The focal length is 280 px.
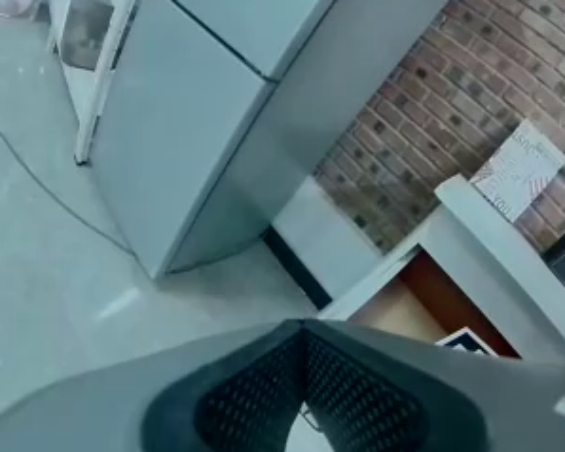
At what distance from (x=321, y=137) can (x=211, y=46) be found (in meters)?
0.442

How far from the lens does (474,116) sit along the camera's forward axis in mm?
737

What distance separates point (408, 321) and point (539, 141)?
0.640 metres

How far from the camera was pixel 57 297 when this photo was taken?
66.7 cm

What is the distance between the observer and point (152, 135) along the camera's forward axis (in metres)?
0.646

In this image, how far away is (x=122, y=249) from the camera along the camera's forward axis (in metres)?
0.853

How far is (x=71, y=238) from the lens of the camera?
0.771m

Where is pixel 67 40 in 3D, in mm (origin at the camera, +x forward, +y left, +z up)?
(886, 921, 739)

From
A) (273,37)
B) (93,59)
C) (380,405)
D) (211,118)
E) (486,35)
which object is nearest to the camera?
(380,405)

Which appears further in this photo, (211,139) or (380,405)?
(211,139)

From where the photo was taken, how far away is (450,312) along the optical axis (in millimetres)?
479

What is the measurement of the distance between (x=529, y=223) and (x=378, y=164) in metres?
0.530

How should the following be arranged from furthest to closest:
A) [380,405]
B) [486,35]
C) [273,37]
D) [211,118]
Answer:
[486,35], [211,118], [273,37], [380,405]

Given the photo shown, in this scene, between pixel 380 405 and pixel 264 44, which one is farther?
pixel 264 44

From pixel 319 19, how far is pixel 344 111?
1.291ft

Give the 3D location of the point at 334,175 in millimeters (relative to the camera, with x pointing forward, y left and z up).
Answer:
(1062, -199, 189)

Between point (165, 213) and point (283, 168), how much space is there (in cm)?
34.6

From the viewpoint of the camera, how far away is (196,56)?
50.7cm

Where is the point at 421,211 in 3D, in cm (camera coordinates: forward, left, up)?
(90.2, -46.7, 3.9)

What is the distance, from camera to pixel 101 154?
0.844 metres

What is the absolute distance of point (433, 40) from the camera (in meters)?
0.745

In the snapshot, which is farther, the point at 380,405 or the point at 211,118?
the point at 211,118

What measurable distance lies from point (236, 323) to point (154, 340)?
268 millimetres
